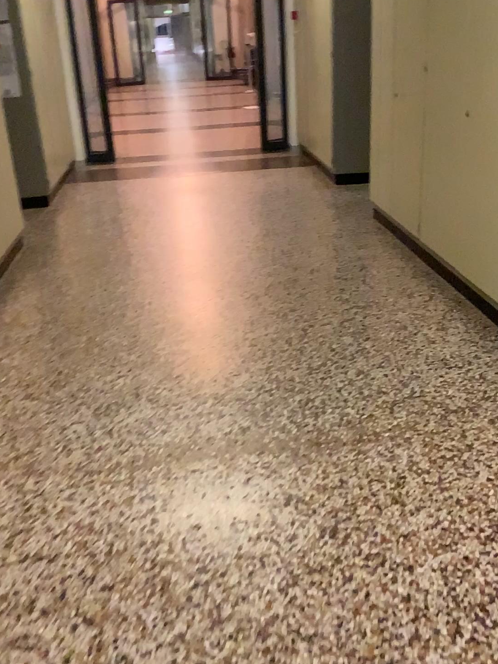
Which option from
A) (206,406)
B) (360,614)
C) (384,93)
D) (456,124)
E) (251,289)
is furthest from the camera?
(384,93)

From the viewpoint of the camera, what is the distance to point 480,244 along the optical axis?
358 cm

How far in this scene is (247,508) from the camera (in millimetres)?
2347

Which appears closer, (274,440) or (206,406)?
(274,440)

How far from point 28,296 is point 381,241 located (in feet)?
7.57

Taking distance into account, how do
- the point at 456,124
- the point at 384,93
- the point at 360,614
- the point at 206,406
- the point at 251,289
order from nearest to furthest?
the point at 360,614 < the point at 206,406 < the point at 456,124 < the point at 251,289 < the point at 384,93

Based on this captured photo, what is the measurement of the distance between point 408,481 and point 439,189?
220 cm

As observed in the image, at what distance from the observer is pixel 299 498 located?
2383 millimetres

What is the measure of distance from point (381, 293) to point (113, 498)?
2.17 metres

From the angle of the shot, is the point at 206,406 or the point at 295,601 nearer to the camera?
the point at 295,601

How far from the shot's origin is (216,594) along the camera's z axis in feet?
6.53

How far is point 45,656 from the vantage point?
1.82 metres

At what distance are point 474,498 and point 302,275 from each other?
2.28m

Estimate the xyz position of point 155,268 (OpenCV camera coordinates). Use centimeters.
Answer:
(-60, -40, 464)

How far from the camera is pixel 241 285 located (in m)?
4.29

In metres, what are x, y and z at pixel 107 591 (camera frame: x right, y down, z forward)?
(-0.39, 0.71, 2.02)

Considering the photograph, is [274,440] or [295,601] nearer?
[295,601]

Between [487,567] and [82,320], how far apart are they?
2552 millimetres

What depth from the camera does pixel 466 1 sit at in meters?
3.50

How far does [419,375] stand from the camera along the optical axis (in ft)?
10.3

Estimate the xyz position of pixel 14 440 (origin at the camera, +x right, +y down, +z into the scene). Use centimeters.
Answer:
(-90, 41, 280)

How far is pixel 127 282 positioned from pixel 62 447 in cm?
185

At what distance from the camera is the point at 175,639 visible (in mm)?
1852
